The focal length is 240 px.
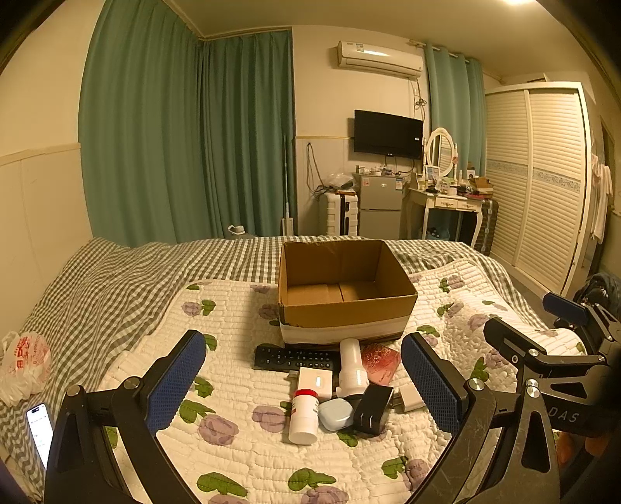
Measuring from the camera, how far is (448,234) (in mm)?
2119

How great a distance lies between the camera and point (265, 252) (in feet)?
2.124

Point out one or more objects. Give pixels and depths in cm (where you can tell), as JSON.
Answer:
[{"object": "ceiling lamp", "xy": [518, 1]}, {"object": "open cardboard box", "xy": [342, 306], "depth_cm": 32.9}]

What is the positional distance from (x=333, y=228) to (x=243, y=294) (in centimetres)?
159.3

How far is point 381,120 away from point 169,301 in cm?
232.1

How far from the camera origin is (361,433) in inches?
9.91

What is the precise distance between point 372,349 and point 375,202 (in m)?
1.781

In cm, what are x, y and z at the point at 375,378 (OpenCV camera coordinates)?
(11.7, 17.8, 33.3)

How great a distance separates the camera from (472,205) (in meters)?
1.839

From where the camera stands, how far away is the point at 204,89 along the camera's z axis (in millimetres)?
1748

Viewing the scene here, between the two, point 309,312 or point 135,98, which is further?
point 135,98

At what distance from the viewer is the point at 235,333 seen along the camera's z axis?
410mm

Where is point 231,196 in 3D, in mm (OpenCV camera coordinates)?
(-714, -706, 2311)

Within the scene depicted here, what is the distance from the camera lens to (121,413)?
4.9 centimetres

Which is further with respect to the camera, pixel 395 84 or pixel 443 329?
pixel 395 84

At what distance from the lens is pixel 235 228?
1769 millimetres

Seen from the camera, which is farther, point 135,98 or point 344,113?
point 344,113

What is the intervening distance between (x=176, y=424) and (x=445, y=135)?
278.6 cm
